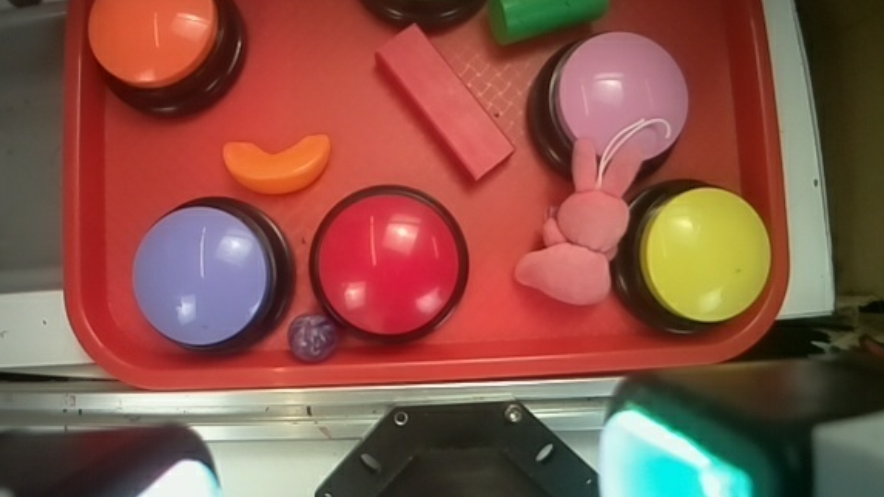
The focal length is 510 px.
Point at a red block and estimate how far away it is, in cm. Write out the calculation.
Position in the image: (443, 101)
Endpoints: (392, 39), (496, 165)
Size in the image = sqrt((496 - 392)**2 + (165 - 39)**2) = 163 px
True size ~ 9.0 cm
Depth = focal length * true size / size in the image = 510 * 9.0 / 163 = 28.2 cm
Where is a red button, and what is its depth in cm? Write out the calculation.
Position in the image: (391, 260)
Endpoints: (316, 239), (465, 286)
Size in the image = sqrt((465 - 316)**2 + (286 - 239)**2) = 156 px
True size ~ 8.2 cm
Depth = focal length * true size / size in the image = 510 * 8.2 / 156 = 26.8 cm
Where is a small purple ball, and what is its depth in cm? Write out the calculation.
Position in the image: (312, 337)
Endpoints: (289, 338), (338, 338)
Size in the image = 338 - 289 = 49 px
True size ~ 2.7 cm
Depth = focal length * true size / size in the image = 510 * 2.7 / 49 = 28.1 cm
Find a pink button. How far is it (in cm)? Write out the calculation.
Position in the image: (617, 94)
Endpoints: (551, 87), (689, 101)
Size in the image = sqrt((689 - 551)**2 + (101 - 87)**2) = 139 px
True size ~ 7.3 cm
Depth = focal length * true size / size in the image = 510 * 7.3 / 139 = 26.8 cm
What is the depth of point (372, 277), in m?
0.26
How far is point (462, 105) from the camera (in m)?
0.28
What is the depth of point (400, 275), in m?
0.26
